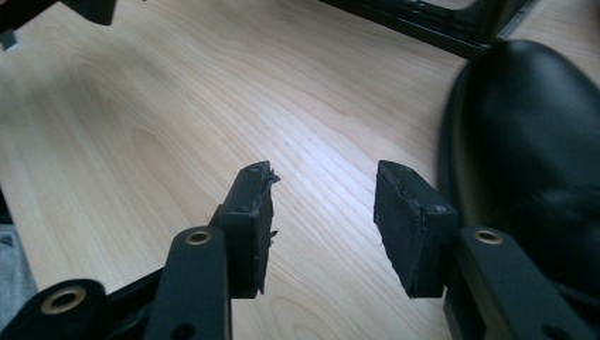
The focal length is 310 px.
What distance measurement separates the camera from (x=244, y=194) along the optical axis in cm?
8.1

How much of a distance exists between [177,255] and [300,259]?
13.9cm

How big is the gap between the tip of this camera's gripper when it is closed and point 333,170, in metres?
0.11

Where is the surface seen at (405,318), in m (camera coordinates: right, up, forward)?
(0.058, -0.081, 0.167)

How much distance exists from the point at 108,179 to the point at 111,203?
2.6 centimetres

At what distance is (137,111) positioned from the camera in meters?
0.29

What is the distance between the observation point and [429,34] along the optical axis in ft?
0.81

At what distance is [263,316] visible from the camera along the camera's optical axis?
0.18 m

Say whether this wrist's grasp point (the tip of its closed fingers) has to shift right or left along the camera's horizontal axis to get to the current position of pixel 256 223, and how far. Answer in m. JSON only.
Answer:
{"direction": "left", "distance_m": 0.019}

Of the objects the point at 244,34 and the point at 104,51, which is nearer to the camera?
the point at 244,34

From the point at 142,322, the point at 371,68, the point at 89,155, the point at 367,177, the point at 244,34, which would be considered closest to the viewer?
the point at 142,322

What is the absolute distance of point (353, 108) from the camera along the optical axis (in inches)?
9.38

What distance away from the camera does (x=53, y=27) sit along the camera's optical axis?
40.8 cm

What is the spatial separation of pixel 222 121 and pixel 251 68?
0.06 meters

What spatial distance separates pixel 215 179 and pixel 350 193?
103 mm

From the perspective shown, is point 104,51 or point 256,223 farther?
point 104,51

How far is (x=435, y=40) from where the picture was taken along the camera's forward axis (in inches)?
9.69

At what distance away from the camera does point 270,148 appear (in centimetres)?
23.9

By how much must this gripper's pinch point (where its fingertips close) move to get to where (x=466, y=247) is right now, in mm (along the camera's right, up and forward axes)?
(27, -10, -47)

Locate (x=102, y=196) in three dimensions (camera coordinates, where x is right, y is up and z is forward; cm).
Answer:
(-16.5, -2.2, 25.6)

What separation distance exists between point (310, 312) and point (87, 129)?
0.900ft

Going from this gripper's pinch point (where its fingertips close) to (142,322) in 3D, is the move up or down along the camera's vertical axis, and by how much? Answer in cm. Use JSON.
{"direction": "down", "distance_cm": 2.4}

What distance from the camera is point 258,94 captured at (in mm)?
268

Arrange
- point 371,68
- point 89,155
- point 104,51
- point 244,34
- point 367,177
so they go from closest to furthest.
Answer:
point 367,177, point 371,68, point 89,155, point 244,34, point 104,51

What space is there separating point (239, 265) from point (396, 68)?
22.2 centimetres

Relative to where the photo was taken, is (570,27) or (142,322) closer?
(142,322)

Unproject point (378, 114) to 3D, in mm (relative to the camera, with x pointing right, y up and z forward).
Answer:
(59, 42, 231)
